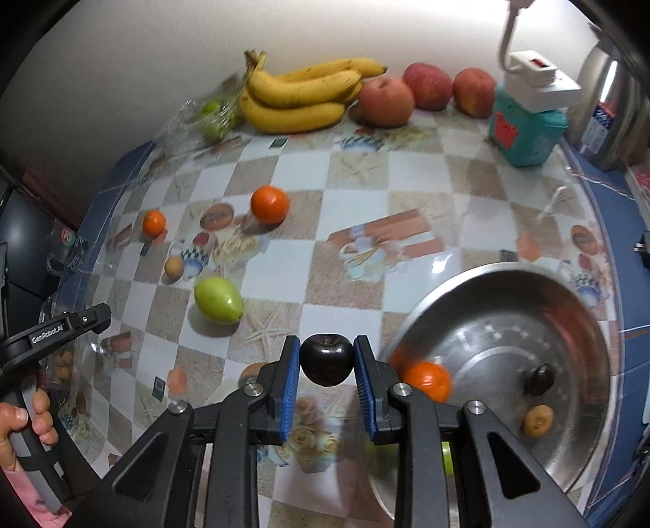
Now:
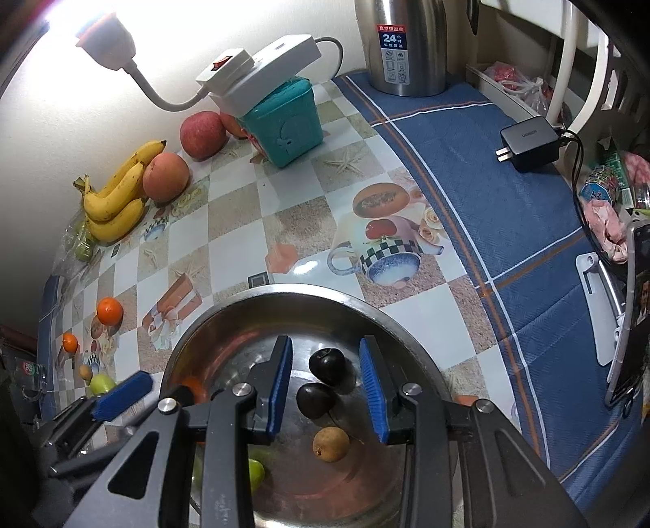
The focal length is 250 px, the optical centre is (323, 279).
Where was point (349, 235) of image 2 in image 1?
[569, 256]
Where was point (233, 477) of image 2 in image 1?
on the gripper
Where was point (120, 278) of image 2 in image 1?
[287, 175]
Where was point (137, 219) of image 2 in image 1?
[326, 124]
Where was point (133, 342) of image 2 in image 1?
[303, 255]
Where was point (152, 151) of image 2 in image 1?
[372, 69]
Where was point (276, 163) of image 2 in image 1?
[512, 159]
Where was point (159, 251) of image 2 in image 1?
[370, 169]
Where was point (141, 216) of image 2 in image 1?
[332, 123]
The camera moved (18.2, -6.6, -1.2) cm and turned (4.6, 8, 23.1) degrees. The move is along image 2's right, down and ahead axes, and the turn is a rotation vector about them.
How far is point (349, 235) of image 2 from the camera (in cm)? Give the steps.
Match in image 1: (569, 256)
Lens distortion: too large to triangulate
Estimated depth ≈ 21.1 cm
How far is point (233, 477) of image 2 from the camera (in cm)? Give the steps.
Match in image 1: it moves with the camera, so can't triangulate
Estimated depth ≈ 4.2 cm
